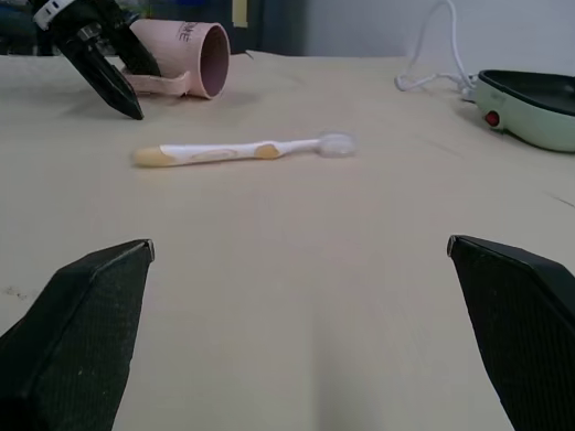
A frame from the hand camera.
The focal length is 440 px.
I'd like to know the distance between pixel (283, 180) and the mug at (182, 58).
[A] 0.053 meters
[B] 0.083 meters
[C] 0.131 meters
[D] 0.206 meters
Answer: [D]
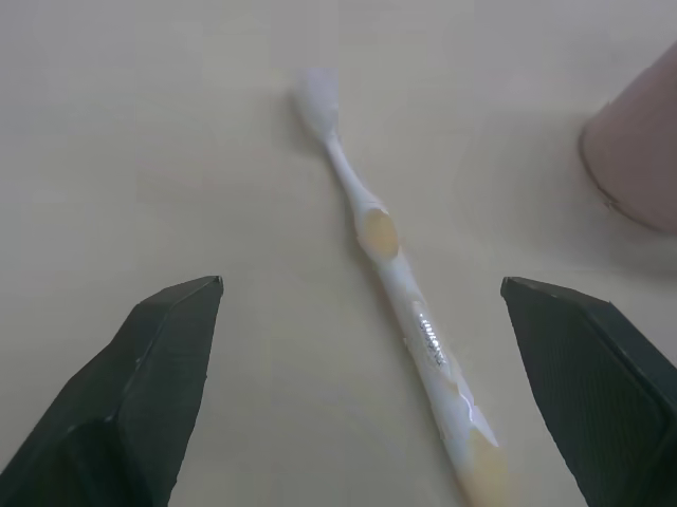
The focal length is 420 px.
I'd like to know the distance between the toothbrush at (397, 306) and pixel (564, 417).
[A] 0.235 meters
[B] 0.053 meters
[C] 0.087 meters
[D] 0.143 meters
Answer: [C]
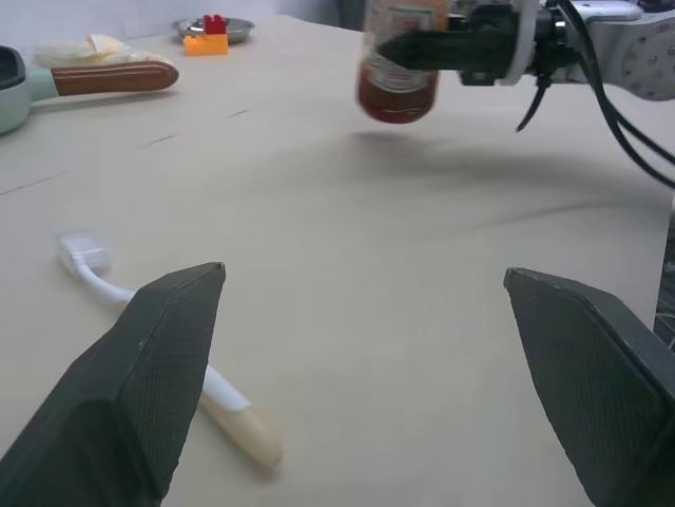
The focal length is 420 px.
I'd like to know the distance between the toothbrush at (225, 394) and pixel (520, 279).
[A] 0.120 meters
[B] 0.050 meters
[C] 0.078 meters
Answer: [A]
